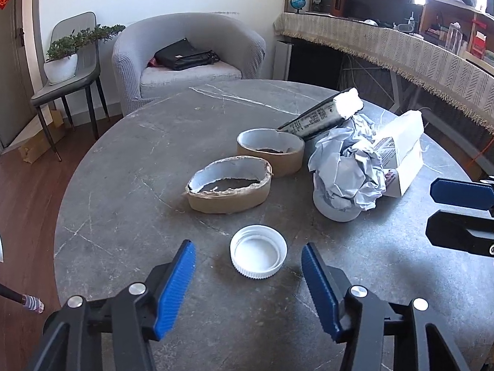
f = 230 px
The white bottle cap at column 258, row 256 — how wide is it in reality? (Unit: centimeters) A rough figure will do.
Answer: I'd estimate 3 centimeters.
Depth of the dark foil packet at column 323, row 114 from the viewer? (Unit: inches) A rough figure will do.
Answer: 6 inches from the camera.
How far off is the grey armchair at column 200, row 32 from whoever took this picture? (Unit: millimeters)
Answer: It's 1102 millimeters away.
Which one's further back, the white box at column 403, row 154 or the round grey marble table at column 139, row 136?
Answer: The round grey marble table, by depth.
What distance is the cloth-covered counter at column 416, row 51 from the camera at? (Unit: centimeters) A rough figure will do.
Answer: 55 centimeters from the camera.
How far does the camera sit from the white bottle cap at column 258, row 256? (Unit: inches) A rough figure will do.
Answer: About 5 inches from the camera.
